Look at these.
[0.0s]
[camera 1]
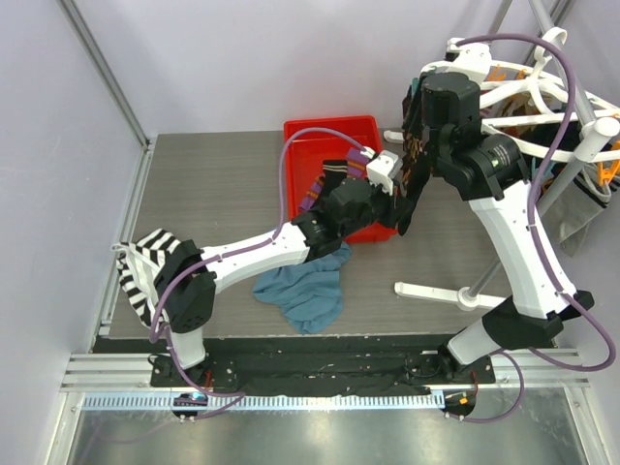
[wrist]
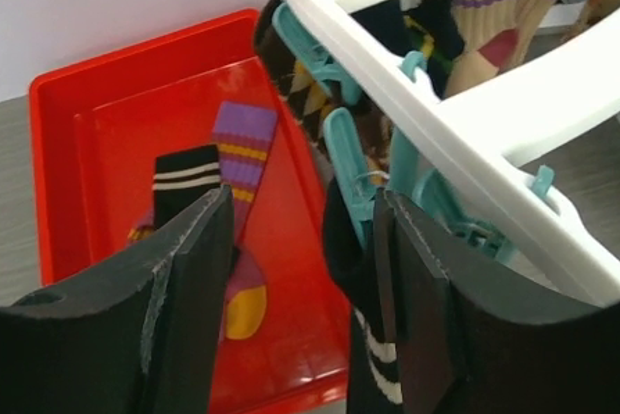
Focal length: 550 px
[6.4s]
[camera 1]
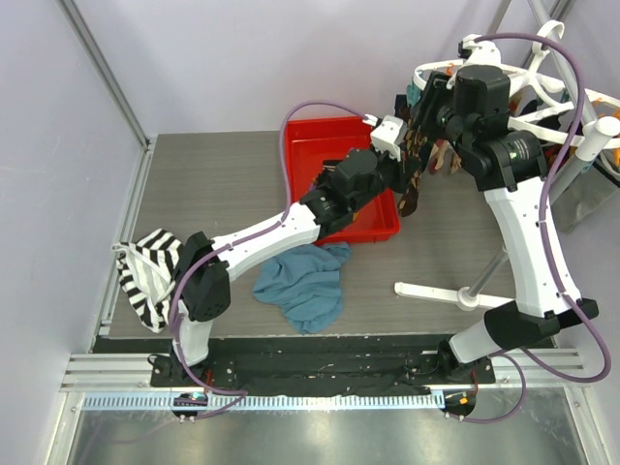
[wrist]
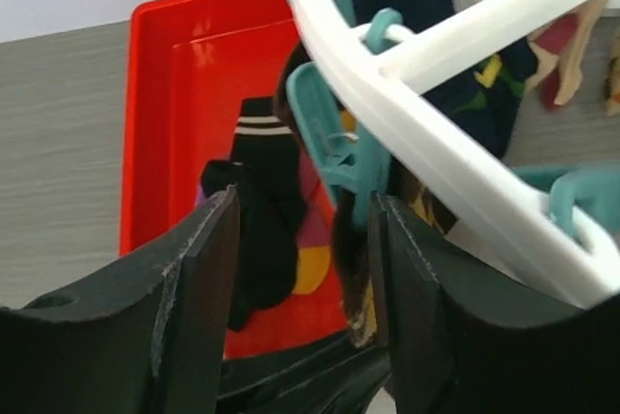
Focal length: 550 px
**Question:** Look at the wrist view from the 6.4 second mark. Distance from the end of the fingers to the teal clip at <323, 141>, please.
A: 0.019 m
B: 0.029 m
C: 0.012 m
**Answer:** B

